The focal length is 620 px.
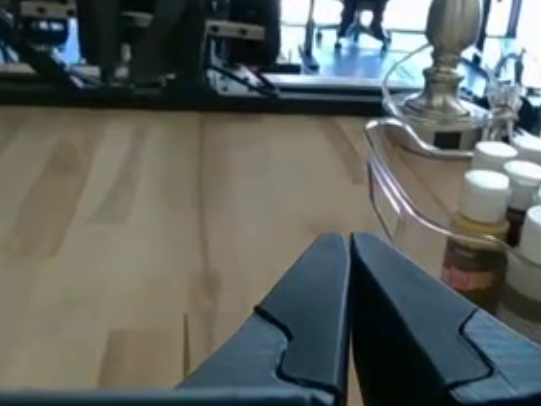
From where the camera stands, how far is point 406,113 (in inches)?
26.90

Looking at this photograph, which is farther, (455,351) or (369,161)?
(369,161)

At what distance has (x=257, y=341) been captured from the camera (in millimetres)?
69

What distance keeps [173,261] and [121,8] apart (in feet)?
0.574

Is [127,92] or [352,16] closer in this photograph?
[127,92]

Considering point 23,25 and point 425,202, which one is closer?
point 23,25

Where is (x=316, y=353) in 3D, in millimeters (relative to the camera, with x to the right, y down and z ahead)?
(5, 15, 66)

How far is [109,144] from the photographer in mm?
633

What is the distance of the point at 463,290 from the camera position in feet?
1.190

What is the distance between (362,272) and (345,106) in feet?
2.282

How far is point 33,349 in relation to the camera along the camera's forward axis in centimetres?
35.4

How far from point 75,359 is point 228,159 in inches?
11.95

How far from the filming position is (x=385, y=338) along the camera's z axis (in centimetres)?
8.1

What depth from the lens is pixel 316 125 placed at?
2.416ft

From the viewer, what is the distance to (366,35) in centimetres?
434.0

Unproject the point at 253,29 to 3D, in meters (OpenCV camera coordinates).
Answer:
(-0.012, -0.122, 0.431)

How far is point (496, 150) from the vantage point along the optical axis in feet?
1.283

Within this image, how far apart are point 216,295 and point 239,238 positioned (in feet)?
0.255

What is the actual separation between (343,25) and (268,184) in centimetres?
388.1

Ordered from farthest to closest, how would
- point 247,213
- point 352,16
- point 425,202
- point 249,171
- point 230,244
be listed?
point 352,16, point 249,171, point 425,202, point 247,213, point 230,244

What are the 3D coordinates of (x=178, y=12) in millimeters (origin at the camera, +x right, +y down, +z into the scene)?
(-59, -124, 401)

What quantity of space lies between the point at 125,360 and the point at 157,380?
24mm

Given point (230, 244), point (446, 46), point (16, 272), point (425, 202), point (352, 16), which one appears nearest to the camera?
point (16, 272)
